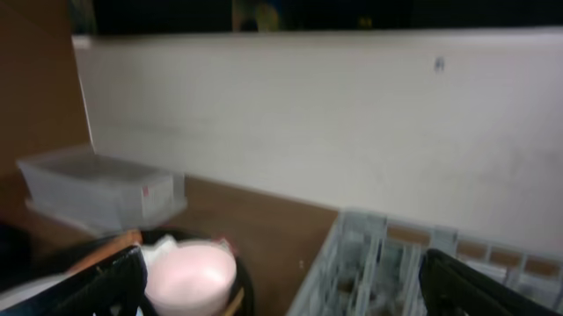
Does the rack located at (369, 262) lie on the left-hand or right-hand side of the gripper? right
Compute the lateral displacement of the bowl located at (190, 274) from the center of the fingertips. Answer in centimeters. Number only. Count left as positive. 13.3
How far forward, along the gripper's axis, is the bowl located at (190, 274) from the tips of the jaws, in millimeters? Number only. 240
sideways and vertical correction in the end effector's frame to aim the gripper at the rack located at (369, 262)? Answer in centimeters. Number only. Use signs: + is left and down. -12.6, 22.9
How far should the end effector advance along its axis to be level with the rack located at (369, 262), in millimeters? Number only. 230
